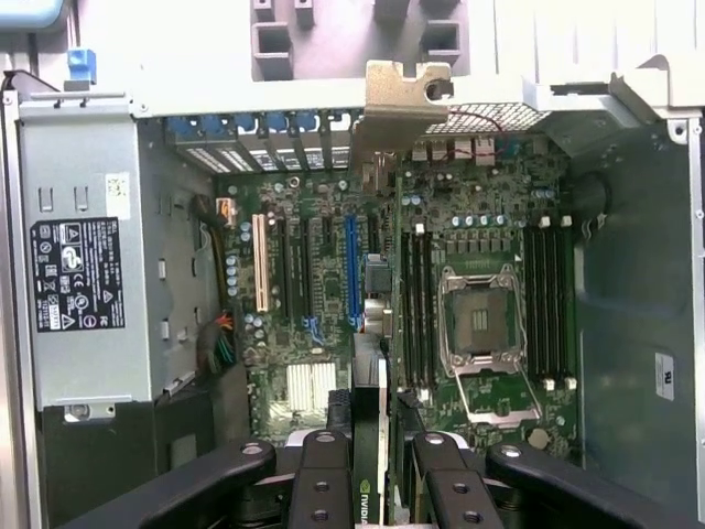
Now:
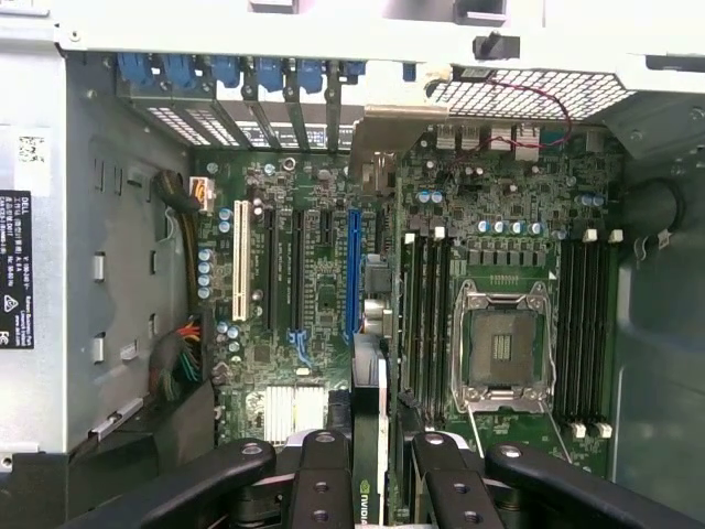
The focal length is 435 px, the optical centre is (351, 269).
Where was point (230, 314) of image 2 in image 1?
[255, 307]
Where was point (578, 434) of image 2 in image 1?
[548, 387]
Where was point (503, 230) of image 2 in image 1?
[473, 223]
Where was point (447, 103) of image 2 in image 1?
hidden
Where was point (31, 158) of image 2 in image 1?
[117, 193]
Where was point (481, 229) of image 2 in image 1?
[455, 224]
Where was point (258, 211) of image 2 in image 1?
[271, 221]
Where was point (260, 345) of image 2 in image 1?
[280, 331]
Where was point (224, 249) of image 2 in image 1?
[246, 255]
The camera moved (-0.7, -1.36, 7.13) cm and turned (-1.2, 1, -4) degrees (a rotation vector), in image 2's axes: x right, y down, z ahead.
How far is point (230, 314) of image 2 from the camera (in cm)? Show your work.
Same point in image 1: (255, 307)
Lens distortion: small
With the camera's turn undone = (255, 307) rotated by (1.2, -1, 4) degrees = (245, 291)
Disparity in y = 291 - 314 = -23 px
Pixels from centre = 291 - 269 = 22 px
Depth = (focal length · move down - pixels from centre · move ahead) / disparity = (435 · (-1.36) - 22 · 7.13) / (-23) = (-591.6 - 156.86) / (-23) = -748.46 / (-23) = 32.5 cm
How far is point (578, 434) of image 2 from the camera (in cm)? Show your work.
Same point in image 1: (548, 387)
Lens distortion: small
With the camera's turn undone = (548, 387) rotated by (1.2, -1, 4) degrees = (530, 389)
Disparity in x = 530 - 578 = -48 px
Pixels from centre = 530 - 351 = 179 px
Depth = (focal length · move right - pixels from centre · move ahead) / disparity = (435 · (-0.7) - 179 · 7.13) / (-48) = (-304.5 - 1276.27) / (-48) = -1580.77 / (-48) = 32.9 cm
